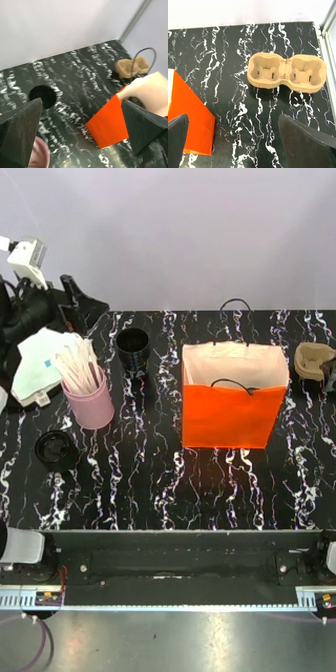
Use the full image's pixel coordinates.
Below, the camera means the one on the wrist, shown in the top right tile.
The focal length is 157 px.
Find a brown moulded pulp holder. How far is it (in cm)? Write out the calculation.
Pixel: (287, 73)
Edges: (248, 67), (326, 76)
Size in pixels = √((326 - 248)² + (76 - 67)²) = 79 px
Real size ≈ 21.3 cm
Depth = focal length × real size / size in pixels = 157 × 21.3 / 79 = 42.3 cm
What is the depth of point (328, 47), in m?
0.574
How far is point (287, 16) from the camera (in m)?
0.579
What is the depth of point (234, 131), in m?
0.458
